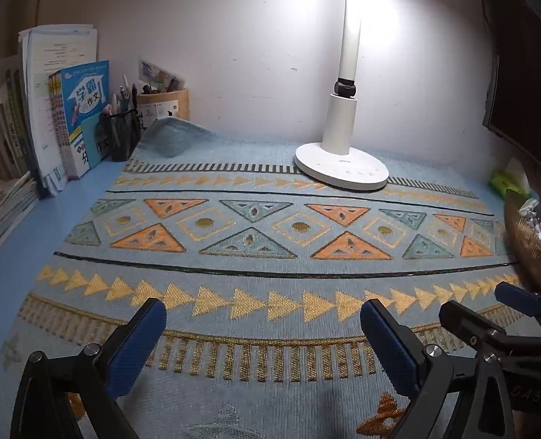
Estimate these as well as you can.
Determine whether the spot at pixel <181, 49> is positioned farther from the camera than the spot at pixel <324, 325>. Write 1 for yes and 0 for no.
1
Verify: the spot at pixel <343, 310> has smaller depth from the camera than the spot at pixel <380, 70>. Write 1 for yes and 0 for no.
1
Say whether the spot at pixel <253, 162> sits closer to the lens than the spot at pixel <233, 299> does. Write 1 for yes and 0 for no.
0
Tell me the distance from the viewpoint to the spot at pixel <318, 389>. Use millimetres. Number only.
114
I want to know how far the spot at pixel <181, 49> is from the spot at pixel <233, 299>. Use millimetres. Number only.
430
